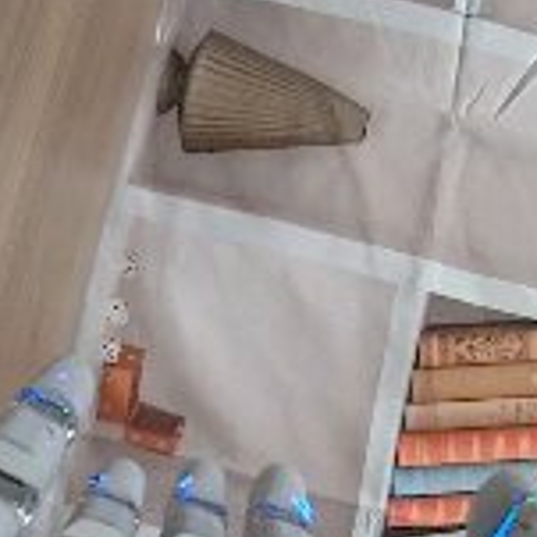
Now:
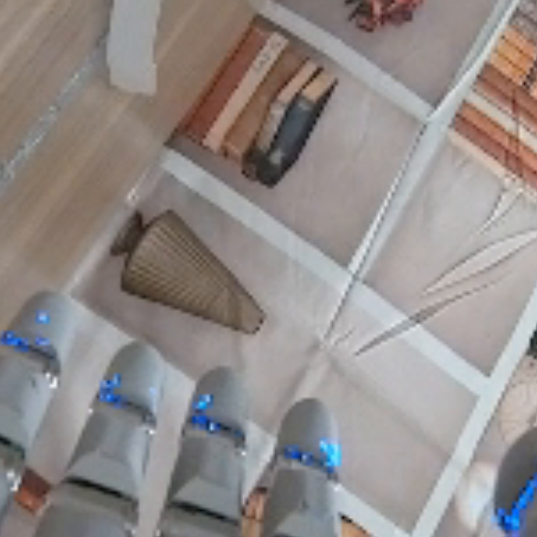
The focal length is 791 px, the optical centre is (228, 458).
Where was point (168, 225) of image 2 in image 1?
[216, 51]
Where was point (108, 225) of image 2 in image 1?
[143, 82]
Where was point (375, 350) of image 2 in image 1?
[521, 97]
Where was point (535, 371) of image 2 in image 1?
out of view
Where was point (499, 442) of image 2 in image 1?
out of view
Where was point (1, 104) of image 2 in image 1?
out of view
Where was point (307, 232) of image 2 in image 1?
out of view
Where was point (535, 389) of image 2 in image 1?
out of view
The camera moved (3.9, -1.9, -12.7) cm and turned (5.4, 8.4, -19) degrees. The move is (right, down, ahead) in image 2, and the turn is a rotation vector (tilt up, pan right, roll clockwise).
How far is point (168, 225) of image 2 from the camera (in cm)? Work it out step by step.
In image 1: (216, 51)
Lens distortion: small, but non-square pixels can throw off triangulation
Depth by eye ≈ 65.9 cm
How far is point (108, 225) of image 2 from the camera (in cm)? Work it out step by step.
In image 1: (143, 82)
Lens distortion: small, but non-square pixels can throw off triangulation
Depth by eye ≈ 65.0 cm
